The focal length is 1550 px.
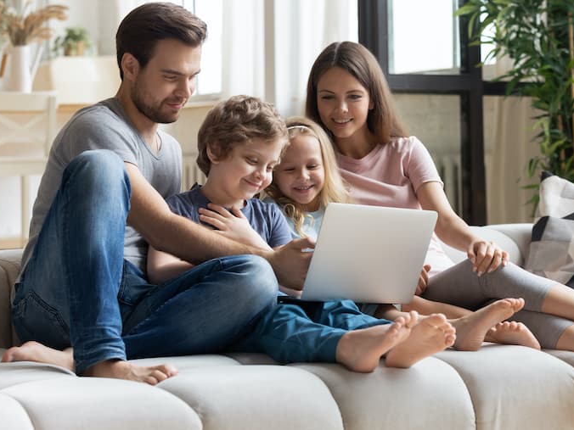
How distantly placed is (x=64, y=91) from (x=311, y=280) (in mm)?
7142

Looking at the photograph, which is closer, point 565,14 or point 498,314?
point 498,314

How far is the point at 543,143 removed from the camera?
646 cm

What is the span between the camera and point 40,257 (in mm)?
2824

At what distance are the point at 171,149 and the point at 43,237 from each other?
0.78 metres

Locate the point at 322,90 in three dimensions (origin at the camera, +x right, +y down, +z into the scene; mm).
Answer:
(93, -329, 4082)

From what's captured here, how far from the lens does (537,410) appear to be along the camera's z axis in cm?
273

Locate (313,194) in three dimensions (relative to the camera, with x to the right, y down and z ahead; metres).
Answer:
(0.06, -0.05, 3.67)

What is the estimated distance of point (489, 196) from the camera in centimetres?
724

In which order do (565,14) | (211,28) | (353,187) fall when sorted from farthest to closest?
(211,28), (565,14), (353,187)

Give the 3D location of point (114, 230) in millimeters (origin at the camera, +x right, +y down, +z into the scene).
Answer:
(-295, 26, 2647)

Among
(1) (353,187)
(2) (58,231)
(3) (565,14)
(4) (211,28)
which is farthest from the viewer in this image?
(4) (211,28)

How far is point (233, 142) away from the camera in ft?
10.9

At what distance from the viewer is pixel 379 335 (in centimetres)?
247

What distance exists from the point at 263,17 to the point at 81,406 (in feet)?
14.3

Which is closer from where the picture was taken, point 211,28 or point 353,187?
point 353,187

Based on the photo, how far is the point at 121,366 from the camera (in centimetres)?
247

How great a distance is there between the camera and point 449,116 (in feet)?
21.7

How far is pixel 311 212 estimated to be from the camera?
3.76 metres

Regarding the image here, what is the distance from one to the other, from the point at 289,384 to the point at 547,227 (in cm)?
212

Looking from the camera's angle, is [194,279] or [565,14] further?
[565,14]

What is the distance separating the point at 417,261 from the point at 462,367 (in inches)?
15.6

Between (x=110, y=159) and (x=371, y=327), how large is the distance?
0.54m
